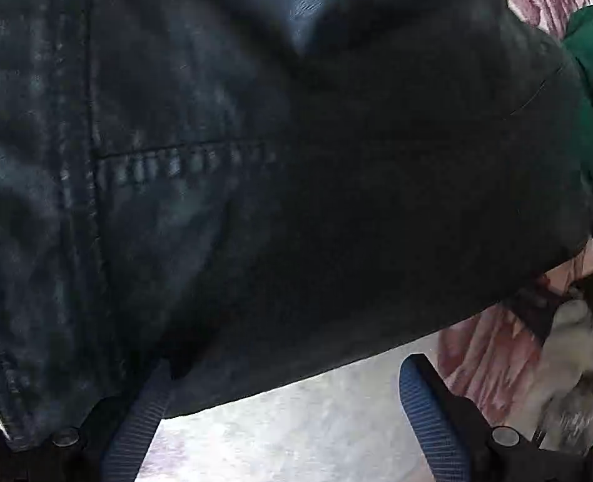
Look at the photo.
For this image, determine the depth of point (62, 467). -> 0.054 m
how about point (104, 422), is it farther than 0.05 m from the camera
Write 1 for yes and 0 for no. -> 1
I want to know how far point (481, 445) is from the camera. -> 0.067 m
